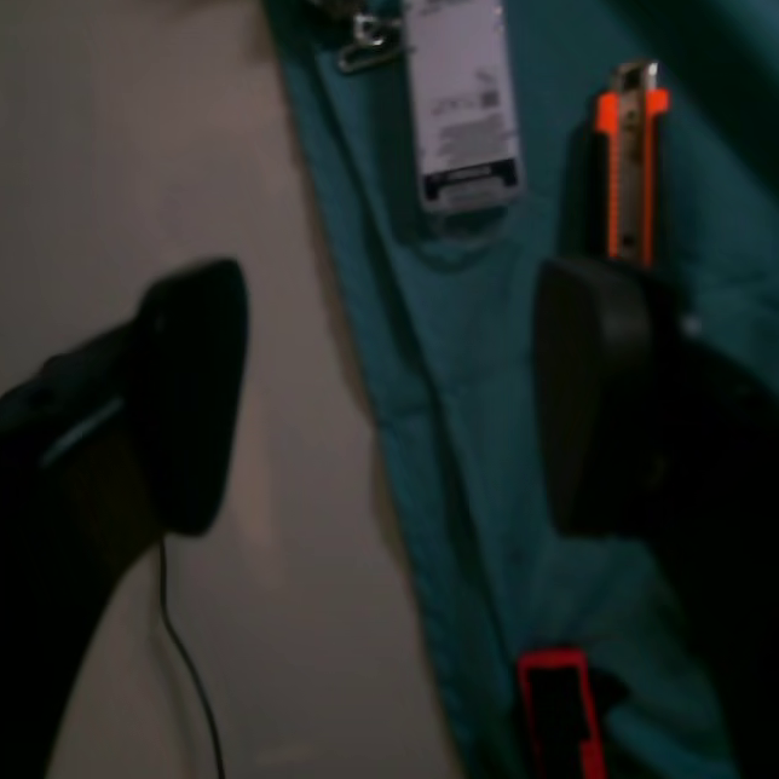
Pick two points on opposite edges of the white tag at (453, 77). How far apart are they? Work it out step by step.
Real size: about 4.8 cm
Edge pixels: (410, 82), (509, 72)
Size in pixels = sqrt((509 - 410)^2 + (82 - 72)^2) = 100 px
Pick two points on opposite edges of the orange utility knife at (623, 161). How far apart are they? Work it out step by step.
Real size: about 2.7 cm
Edge pixels: (596, 159), (659, 165)
Size in pixels = sqrt((659 - 596)^2 + (165 - 159)^2) = 63 px
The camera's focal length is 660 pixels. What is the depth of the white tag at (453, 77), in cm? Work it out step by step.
Distance = focal length * real size / size in pixels = 660 * 4.8 / 100 = 31.7 cm
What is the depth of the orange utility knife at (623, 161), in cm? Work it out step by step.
Distance = focal length * real size / size in pixels = 660 * 2.7 / 63 = 28.3 cm
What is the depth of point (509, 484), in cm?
30.1
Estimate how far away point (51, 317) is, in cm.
39.3
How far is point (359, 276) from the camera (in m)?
0.332
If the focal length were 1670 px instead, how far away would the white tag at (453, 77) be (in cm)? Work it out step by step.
Distance = focal length * real size / size in pixels = 1670 * 4.8 / 100 = 80.2 cm
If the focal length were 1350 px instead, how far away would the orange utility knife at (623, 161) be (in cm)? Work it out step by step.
Distance = focal length * real size / size in pixels = 1350 * 2.7 / 63 = 57.9 cm
